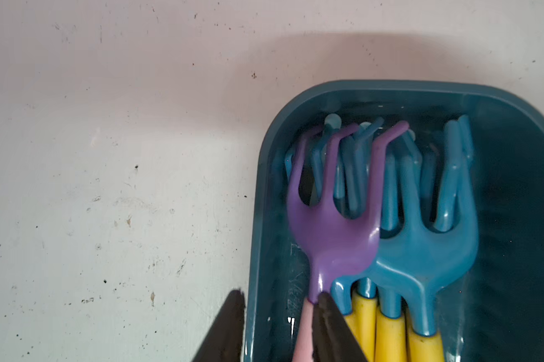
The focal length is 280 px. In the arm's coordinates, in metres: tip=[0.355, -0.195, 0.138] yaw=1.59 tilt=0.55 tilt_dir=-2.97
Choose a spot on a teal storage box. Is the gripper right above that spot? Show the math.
Teal storage box: at (504, 310)
Going straight down, the gripper lands at: (289, 240)
Gap right in the image ≈ 0.133 m
Gap up in the image ≈ -0.040 m
Image right, in the arm's axes = (cos(yaw), sin(yaw)) = (cos(1.59), sin(1.59)) = (-0.019, 1.000)
Image up, in the arm's axes = (-sin(yaw), cos(yaw)) = (-1.000, -0.019)
Move = gap right × image right + gap up × image up = 0.133 × (-0.019, 1.000) + (-0.040) × (-1.000, -0.019) = (0.037, 0.134) m
New position = tip + move = (0.355, -0.195) + (0.037, 0.134) = (0.392, -0.061) m
Distance to move = √(0.037² + 0.134²) = 0.139 m
Lined up (within 0.02 m)? 0.139 ≥ 0.02, so no
